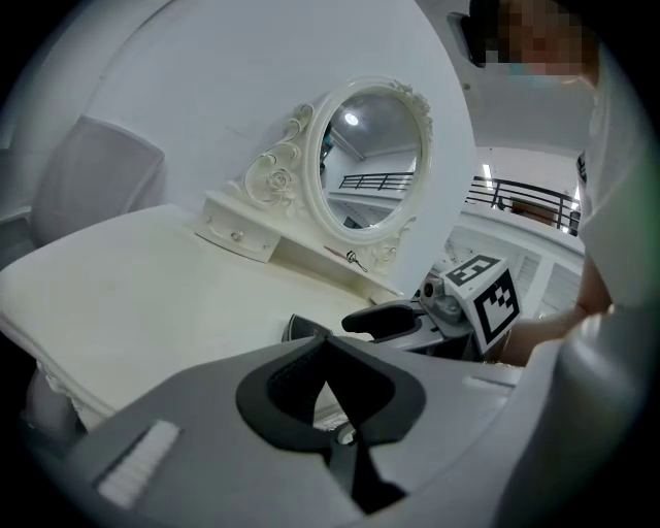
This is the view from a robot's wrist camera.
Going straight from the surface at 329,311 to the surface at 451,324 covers 23.7 cm.
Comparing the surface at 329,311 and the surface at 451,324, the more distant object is the surface at 329,311.
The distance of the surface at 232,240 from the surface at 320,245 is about 26.1 cm.
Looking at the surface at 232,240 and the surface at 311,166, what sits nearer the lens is the surface at 232,240.
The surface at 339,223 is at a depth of 50.1 cm.
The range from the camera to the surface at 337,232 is 50.6 cm.
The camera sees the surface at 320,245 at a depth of 48.3 cm.
